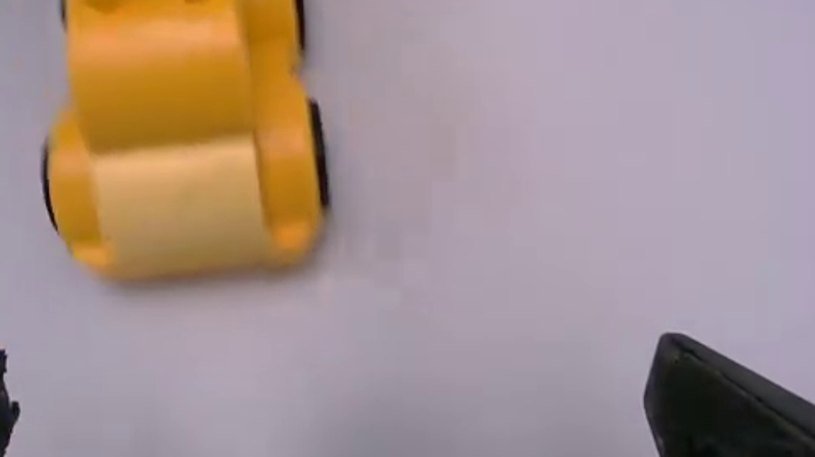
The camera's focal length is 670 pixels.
### The gripper needs to line up with the taxi seen at (177, 82); what side-to-side move does that take? No need to be exact. Tell me briefly.
Probably 1 inch to the left.

### how far forward along the approach axis is the taxi seen at (177, 82) relative to the finger tips
No need to be exact. Tell me briefly.
2 inches forward.

### Self-check: in my camera frame, up or down to aim at the taxi seen at (177, 82)? Tell me briefly.
Should be up.

